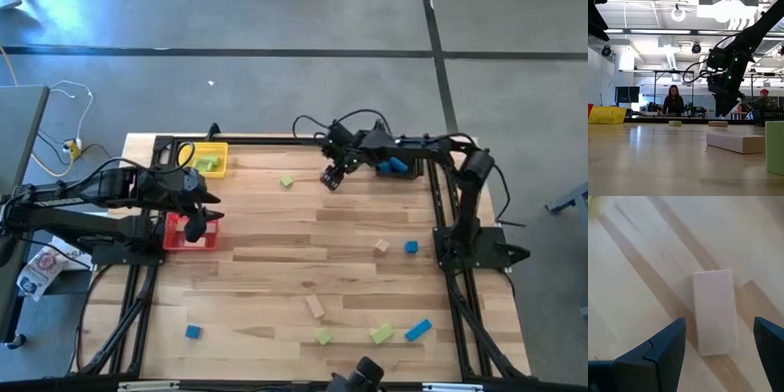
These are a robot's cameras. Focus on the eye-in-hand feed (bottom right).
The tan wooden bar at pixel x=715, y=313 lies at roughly fourteen centimetres from the camera.
